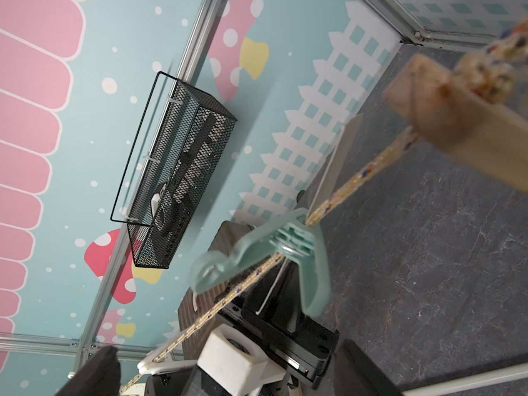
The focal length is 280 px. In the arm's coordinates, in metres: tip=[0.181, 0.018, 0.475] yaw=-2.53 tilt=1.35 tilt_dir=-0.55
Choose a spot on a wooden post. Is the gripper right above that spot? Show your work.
Wooden post: pixel (521, 169)
Where the gripper would land: right of the picture
Gap right in the picture ≈ 0.085 m (measured parallel to the ground, though from here the point appears left of the landing spot)
Gap up in the picture ≈ 0.034 m
Picture right, in the arm's axes = (cos(yaw), sin(yaw)) = (cos(-2.53), sin(-2.53)) = (-0.819, -0.574)
Picture up, in the arm's axes = (-sin(yaw), cos(yaw)) = (0.574, -0.819)
Move = gap right * picture right + gap up * picture up = 0.085 * (-0.819, -0.574) + 0.034 * (0.574, -0.819) = (-0.050, -0.077) m
Goal = tip + move = (0.181, 0.018) + (-0.050, -0.077) = (0.131, -0.059) m
Distance to move = sqrt((-0.050)^2 + (-0.077)^2) = 0.092 m
Lined up (within 0.02 m)? 0.092 >= 0.02, so no
